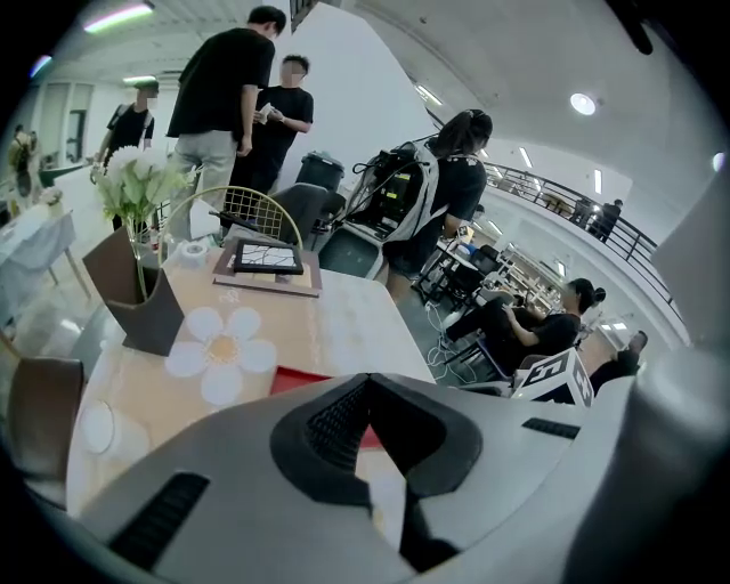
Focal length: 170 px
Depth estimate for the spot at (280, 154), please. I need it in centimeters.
111.3 centimeters.
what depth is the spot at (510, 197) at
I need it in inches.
137.0 inches.
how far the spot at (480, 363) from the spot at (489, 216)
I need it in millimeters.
4335 millimeters.
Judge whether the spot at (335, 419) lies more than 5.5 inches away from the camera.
No.
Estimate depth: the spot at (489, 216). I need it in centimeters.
400.1 centimeters.
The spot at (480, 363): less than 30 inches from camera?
No.
